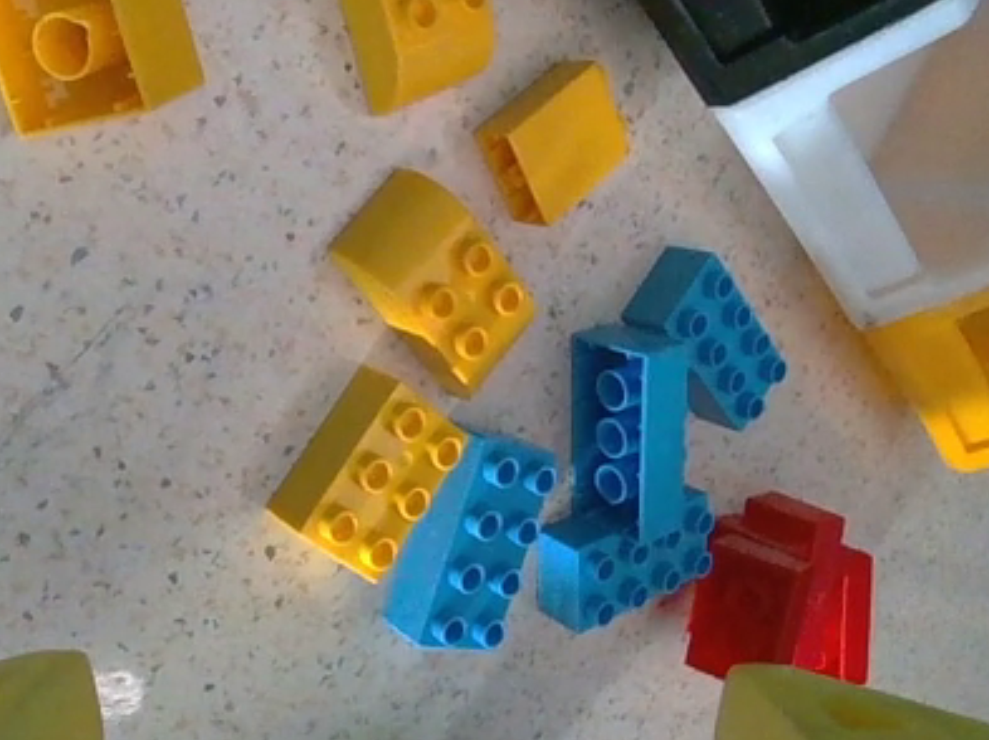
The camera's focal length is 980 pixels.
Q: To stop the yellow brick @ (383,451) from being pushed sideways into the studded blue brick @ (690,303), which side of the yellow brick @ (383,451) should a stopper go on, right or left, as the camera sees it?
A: right
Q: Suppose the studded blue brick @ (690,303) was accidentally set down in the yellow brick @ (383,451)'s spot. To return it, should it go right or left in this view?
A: right
